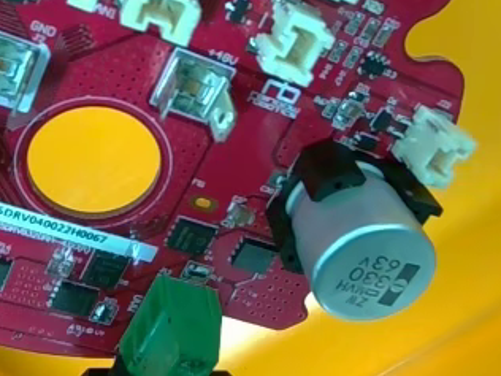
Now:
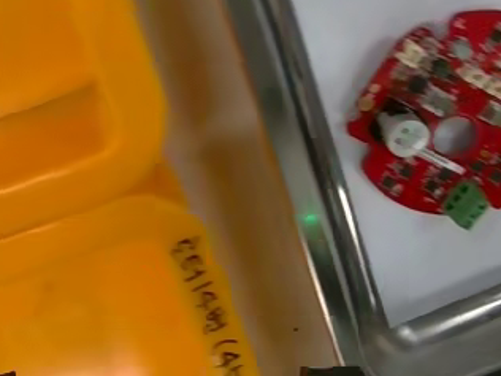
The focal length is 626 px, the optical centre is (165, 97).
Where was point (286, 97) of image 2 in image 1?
out of view
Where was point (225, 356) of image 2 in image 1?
out of view
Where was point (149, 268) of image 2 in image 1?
out of view
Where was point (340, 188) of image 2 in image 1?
out of view
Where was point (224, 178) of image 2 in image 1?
out of view
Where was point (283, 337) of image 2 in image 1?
out of view
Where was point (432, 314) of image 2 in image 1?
out of view
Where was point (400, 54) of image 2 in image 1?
out of view
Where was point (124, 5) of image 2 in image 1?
out of view
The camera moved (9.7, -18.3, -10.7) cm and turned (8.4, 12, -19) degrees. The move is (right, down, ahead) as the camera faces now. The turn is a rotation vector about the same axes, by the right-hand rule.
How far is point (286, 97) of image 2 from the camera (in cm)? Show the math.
Match in image 1: out of view, so can't triangulate
Estimated depth ≈ 22.2 cm
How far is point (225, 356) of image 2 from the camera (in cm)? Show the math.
Match in image 1: out of view, so can't triangulate
Estimated depth ≈ 20.6 cm
